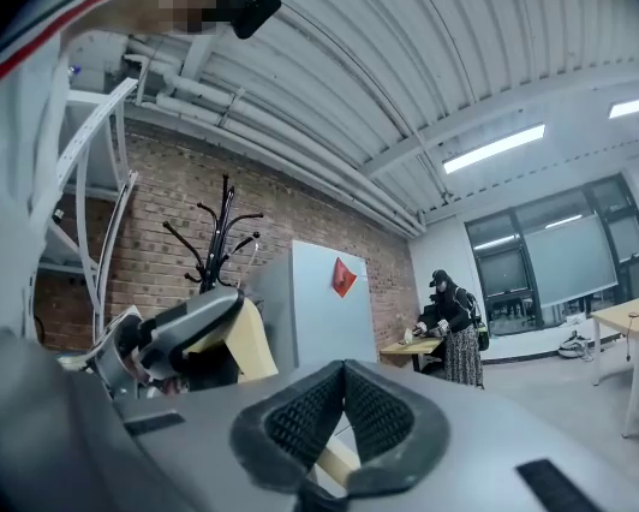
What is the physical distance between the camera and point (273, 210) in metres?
1.525

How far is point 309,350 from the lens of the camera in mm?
645

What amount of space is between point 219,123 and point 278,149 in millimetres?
490

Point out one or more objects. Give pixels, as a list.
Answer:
- hanger (338, 463)

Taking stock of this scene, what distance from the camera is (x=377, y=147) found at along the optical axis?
5.980ft

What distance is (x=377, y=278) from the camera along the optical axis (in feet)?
7.489

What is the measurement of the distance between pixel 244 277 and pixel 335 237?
1.067 meters

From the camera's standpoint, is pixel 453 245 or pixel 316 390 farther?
pixel 453 245

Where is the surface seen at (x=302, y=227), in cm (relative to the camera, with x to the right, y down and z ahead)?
(-16.1, -25.9, 167.7)

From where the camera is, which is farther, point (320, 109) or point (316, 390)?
point (320, 109)

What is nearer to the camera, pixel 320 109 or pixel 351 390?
pixel 351 390

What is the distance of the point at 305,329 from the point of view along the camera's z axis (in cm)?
66.7

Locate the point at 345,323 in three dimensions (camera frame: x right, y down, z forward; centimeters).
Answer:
(11.7, 31.6, 80.5)

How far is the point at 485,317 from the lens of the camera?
2.255m

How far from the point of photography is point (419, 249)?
3.169 metres

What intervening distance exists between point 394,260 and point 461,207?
156.9 cm

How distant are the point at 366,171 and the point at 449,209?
1882 mm

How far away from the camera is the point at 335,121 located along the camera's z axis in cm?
155.4
